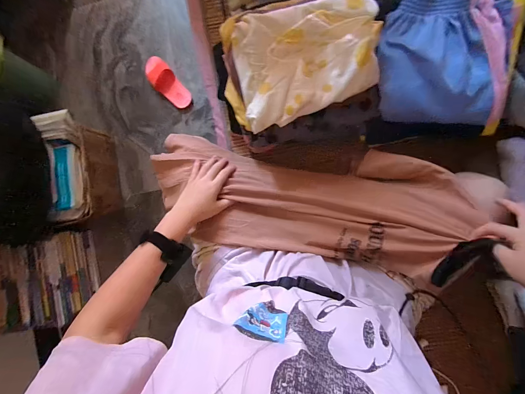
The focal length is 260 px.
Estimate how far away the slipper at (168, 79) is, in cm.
99.4
